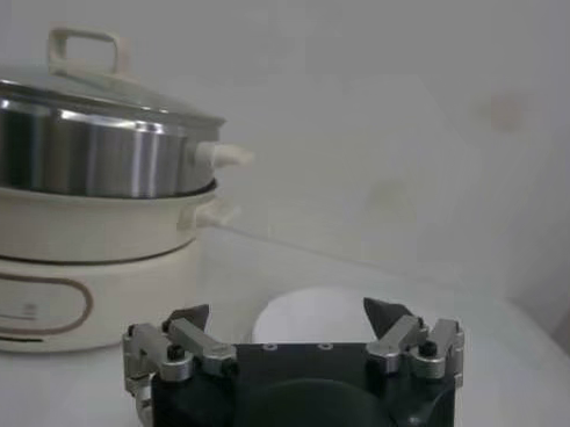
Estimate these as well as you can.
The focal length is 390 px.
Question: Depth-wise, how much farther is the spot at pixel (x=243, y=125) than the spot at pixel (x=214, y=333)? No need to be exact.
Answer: 295 millimeters.

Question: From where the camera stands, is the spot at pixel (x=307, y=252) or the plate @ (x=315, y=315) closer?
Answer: The plate @ (x=315, y=315).

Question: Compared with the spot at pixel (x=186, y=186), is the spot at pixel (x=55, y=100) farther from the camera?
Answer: No.

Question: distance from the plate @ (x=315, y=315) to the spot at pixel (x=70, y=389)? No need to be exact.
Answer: 272 millimeters.

